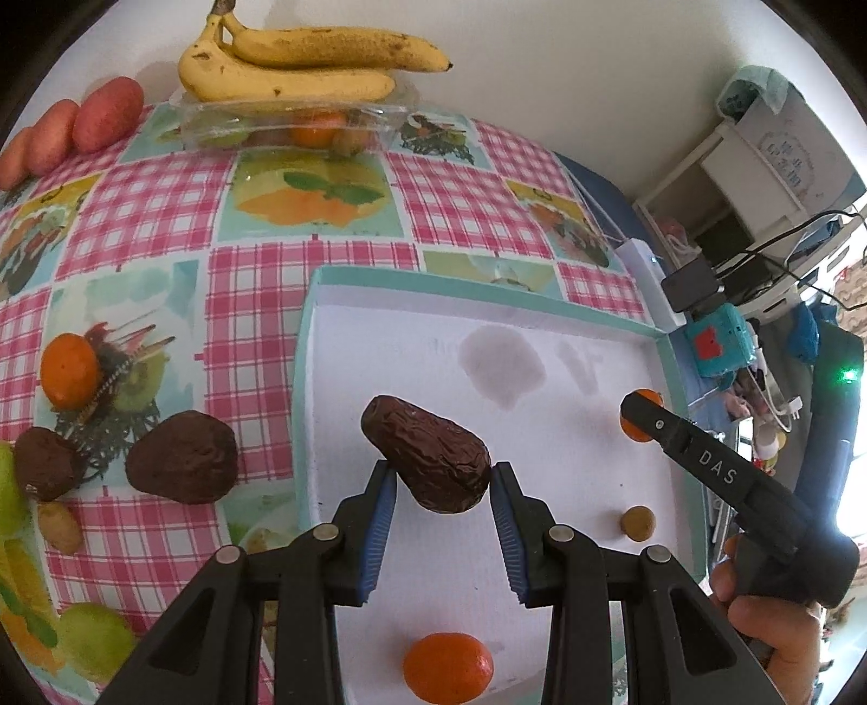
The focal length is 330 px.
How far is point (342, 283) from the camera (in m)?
0.146
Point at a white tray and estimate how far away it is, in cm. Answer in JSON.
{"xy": [377, 331], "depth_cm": 16.6}
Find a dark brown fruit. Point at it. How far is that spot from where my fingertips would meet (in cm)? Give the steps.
Where the fingertips would meet: at (438, 468), depth ≈ 13.1 cm
Dark brown fruit: at (444, 463), depth ≈ 10.9 cm
Ahead = object depth - fingertip depth = 10.9 - 13.1 = -2.2 cm
Right of the fingertips ≈ 0.2 cm
Down from the fingertips ≈ -0.7 cm
Total distance = √(ahead² + right² + down²) = √((-2.2)² + 0.2² + (-0.7)²) = 2.3 cm
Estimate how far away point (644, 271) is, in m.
0.305
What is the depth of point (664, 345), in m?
0.250
